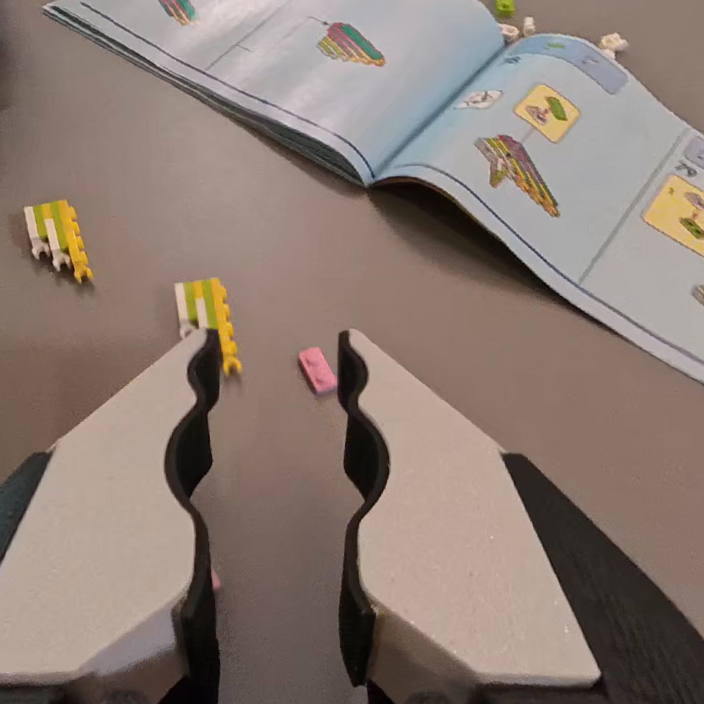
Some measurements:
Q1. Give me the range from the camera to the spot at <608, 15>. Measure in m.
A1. 0.349 m.

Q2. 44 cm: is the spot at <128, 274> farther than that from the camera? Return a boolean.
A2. False

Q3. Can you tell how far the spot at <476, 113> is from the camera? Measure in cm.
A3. 26.5 cm.

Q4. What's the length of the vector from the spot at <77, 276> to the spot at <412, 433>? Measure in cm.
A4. 16.0 cm.

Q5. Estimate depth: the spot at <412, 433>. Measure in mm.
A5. 101 mm.

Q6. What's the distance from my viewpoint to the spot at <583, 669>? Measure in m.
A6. 0.066 m.

